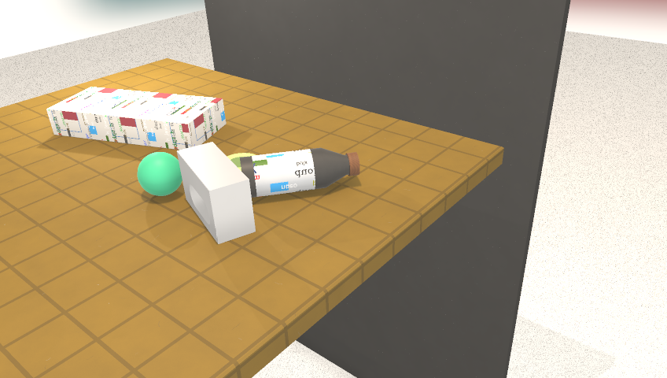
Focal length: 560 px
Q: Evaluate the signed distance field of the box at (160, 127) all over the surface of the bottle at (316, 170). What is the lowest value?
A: 14.4 centimeters
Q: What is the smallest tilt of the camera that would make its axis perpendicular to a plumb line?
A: 30°
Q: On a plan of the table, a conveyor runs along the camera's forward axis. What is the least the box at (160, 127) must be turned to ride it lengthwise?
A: 71°
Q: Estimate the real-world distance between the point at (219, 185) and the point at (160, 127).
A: 28.4 centimeters
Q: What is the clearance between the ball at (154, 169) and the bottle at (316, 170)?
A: 7.5 centimeters
